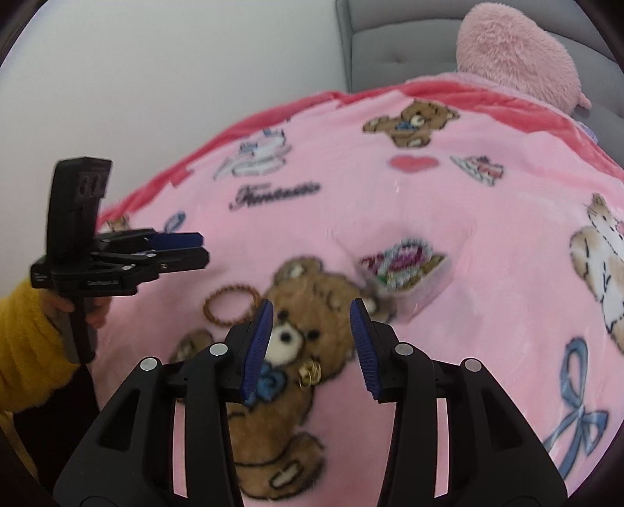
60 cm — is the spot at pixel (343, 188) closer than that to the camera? Yes
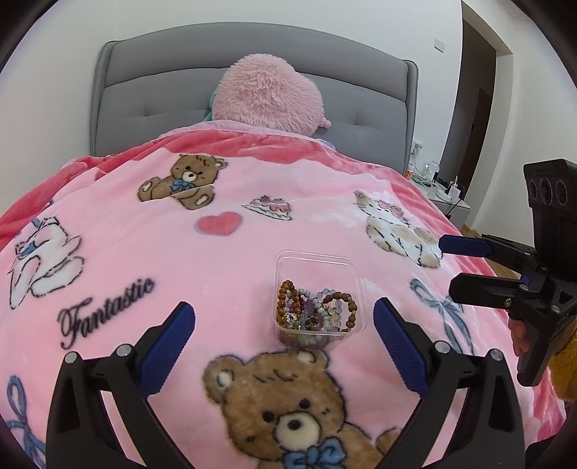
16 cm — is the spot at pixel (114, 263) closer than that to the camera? No
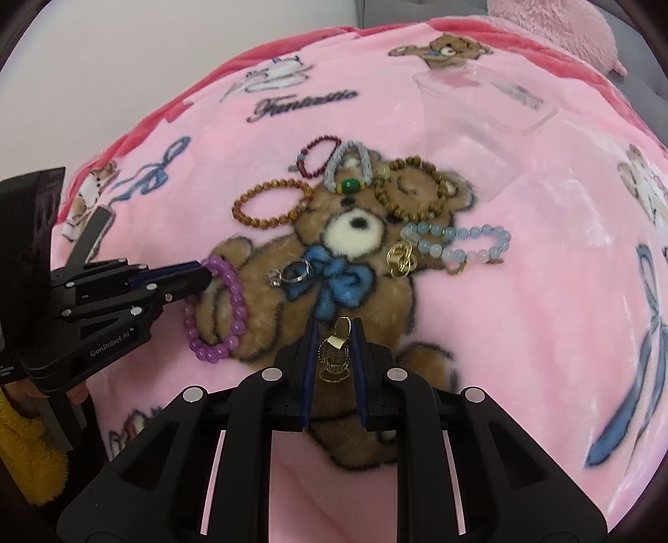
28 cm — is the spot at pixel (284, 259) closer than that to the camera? Yes
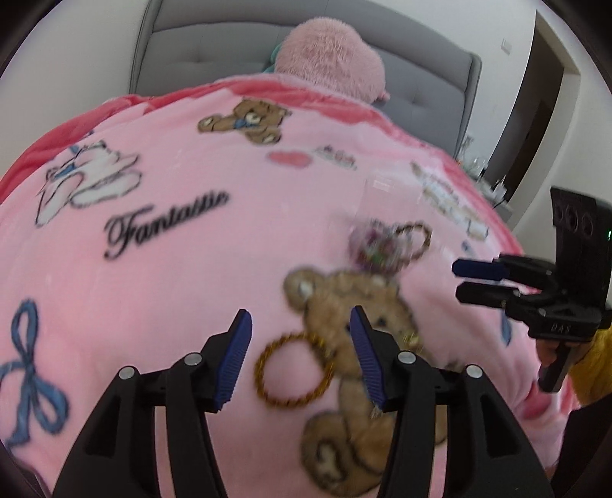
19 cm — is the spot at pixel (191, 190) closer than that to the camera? No
